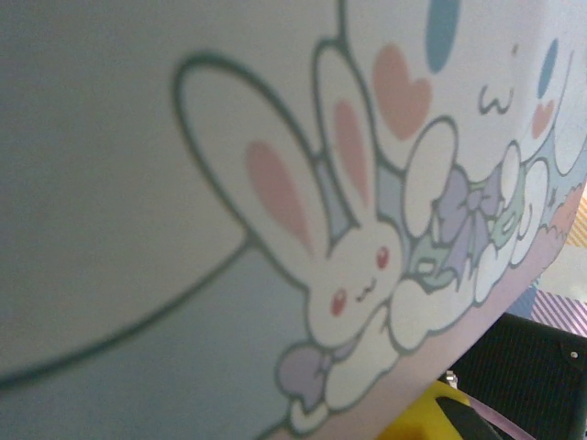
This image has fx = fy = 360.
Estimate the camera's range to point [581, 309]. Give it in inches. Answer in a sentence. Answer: Looking through the camera, point [581, 309] is about 23 inches away.
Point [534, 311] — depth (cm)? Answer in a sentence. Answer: Point [534, 311] appears at a camera distance of 60 centimetres.
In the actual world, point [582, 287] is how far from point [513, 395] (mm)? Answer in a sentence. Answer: The real-world distance between point [582, 287] and point [513, 395] is approximately 291 millimetres.
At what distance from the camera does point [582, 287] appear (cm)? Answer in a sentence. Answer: Relative to the camera, point [582, 287] sits at a depth of 58 centimetres.
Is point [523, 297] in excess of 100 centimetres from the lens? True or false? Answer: false
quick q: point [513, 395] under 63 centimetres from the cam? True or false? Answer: true
